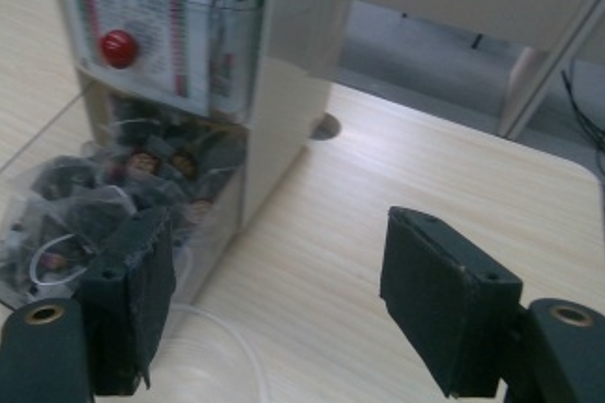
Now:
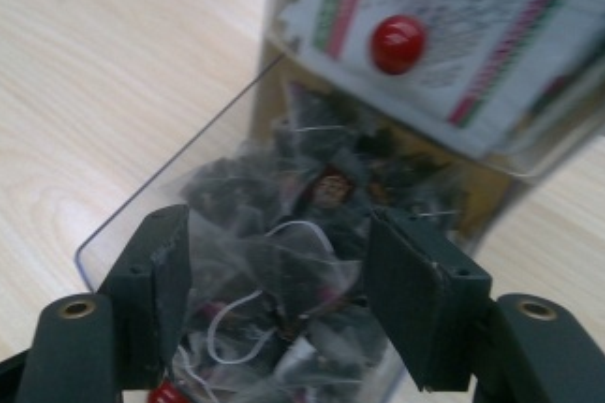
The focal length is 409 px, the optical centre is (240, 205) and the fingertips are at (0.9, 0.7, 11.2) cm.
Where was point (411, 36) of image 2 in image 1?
[123, 41]
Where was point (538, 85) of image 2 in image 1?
[203, 59]
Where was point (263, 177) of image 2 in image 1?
[91, 163]
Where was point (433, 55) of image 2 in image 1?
[147, 52]
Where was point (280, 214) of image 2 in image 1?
[99, 185]
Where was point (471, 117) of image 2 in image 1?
[187, 88]
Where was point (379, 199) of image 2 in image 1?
[182, 168]
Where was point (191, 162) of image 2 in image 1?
[33, 160]
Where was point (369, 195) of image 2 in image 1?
[173, 166]
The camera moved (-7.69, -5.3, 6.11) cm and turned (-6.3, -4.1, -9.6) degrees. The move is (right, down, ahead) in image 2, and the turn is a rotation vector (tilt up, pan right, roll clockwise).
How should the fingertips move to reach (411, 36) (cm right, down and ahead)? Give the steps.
Match in image 1: (123, 41)
Lens distortion: small
Corrected for the turn = (123, 41) rotated by (6.3, 4.1, 9.6) degrees = (182, -26)
Disparity in x = 182 - 411 = -229 px
Pixels from centre = 182 - 240 = -58 px
Depth = (focal length · move right - pixels from centre · move ahead) / disparity = (409 · (-7.69) - (-58) · 6.11) / (-229) = (-3145.21 - (-354.38)) / (-229) = -2790.83 / (-229) = 12.2 cm
Right of the camera = (x - centre x) · depth / focal length = (411 - 240) · 12.2 / 409 = 5.1 cm
Down from the camera = (y - centre y) · depth / focal length = (36 - 205) · 12.2 / 409 = -5.0 cm
Offset = (right, down, depth) - fingertips = (5.1, -5.0, 12.2) - (0.9, 0.7, 11.2) = (4.2, -5.7, 1.0) cm
Would closing now pinch that exact spot? no
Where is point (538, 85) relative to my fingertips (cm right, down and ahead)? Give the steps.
Match in image 1: (203, 59)
Lens distortion: small
Corrected for the turn = (203, 59) rotated by (6.3, 4.1, 9.6) degrees = (261, 5)
Disparity in x = 261 - 538 = -277 px
Pixels from centre = 261 - 240 = 21 px
Depth = (focal length · move right - pixels from centre · move ahead) / disparity = (409 · (-7.69) - 21 · 6.11) / (-277) = (-3145.21 - 128.31) / (-277) = -3273.52 / (-277) = 11.8 cm
Right of the camera = (x - centre x) · depth / focal length = (538 - 240) · 11.8 / 409 = 8.6 cm
Down from the camera = (y - centre y) · depth / focal length = (85 - 205) · 11.8 / 409 = -3.5 cm
Offset = (right, down, depth) - fingertips = (8.6, -3.5, 11.8) - (0.9, 0.7, 11.2) = (7.7, -4.2, 0.6) cm
Would closing now pinch that exact spot? no
